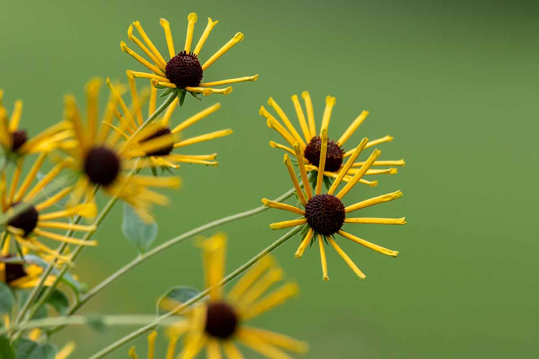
### Let me know whether the yellow flower at (332, 207) exceeds 100mm in width.
No

### To pick up the tubular yellow petal at (278, 339), how wide is it across, in mm? Roughly is fine.
4

### I want to know how far the pointed leaf at (138, 229) is from the camera. Measure in mm. Roughly is fine.
394

### Jaw opening for the pointed leaf at (138, 229), in mm? Roughly is fine.
13

### Looking at the picture, what's the actual width of the dark center disc florets at (325, 213), in mm? Roughly is fine.
15

### What's the span of the tubular yellow petal at (278, 339) along its longest direction, in mm? Roughly is fine.
20

